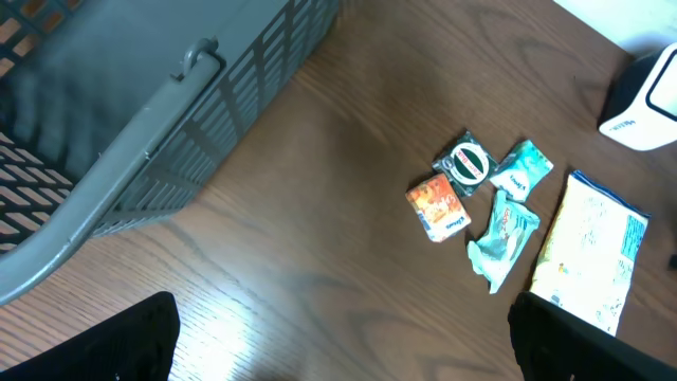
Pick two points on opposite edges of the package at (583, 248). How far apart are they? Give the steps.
Real size ≈ 12.8 cm
Edge pixels: (548, 235), (633, 267)
Apparent size = √((633 − 548)² + (267 − 235)²) = 91 px
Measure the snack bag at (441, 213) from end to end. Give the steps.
Real size ≈ 7.6 cm
Edge pixels: (423, 182), (453, 234)
Apparent size = √((453 − 423)² + (234 − 182)²) = 60 px
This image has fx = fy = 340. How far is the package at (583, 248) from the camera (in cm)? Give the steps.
Distance = focal length × real size / apparent size = 340 × 12.8 / 91 = 47.8 cm
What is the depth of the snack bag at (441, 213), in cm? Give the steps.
Distance = focal length × real size / apparent size = 340 × 7.6 / 60 = 43.1 cm
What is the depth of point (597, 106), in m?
0.52
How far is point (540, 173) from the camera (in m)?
0.45
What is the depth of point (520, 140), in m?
0.49
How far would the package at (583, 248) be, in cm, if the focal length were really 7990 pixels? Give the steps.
Distance = focal length × real size / apparent size = 7990 × 12.8 / 91 = 1123.9 cm
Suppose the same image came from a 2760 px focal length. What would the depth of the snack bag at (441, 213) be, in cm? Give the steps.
Distance = focal length × real size / apparent size = 2760 × 7.6 / 60 = 349.6 cm
